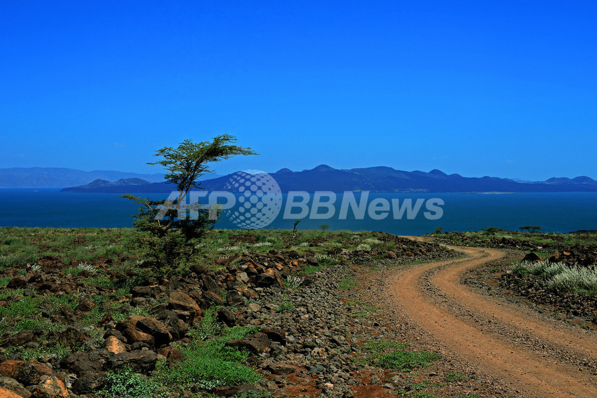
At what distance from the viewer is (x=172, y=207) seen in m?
15.4

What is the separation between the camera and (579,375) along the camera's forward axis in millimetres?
7648

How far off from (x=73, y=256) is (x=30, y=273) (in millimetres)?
7091

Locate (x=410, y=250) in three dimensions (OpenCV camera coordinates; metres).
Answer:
(8.88, 4.05, 28.23)

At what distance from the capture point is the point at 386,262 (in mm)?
23922

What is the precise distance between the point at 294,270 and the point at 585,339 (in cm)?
1232

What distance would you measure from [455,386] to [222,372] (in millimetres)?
4731

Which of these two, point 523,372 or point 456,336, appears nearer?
point 523,372

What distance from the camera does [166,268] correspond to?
49.7ft

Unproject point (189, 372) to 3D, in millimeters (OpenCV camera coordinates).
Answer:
(-2182, 3461, 7129)

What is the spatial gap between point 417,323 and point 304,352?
4.57 m

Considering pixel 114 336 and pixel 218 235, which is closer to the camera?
pixel 114 336

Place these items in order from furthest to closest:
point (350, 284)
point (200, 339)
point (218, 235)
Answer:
1. point (218, 235)
2. point (350, 284)
3. point (200, 339)

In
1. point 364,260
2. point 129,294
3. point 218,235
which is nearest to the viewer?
point 129,294

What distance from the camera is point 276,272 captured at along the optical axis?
1642 centimetres

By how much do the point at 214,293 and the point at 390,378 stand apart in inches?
285

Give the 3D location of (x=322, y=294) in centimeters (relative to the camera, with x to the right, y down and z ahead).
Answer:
(100, 403, 1506)

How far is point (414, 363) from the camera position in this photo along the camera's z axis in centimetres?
840

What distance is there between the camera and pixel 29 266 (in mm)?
17438

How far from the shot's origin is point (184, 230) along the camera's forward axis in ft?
53.7

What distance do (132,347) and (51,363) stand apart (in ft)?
4.66

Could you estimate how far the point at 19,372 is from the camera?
5.65m

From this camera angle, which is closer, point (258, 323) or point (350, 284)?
point (258, 323)
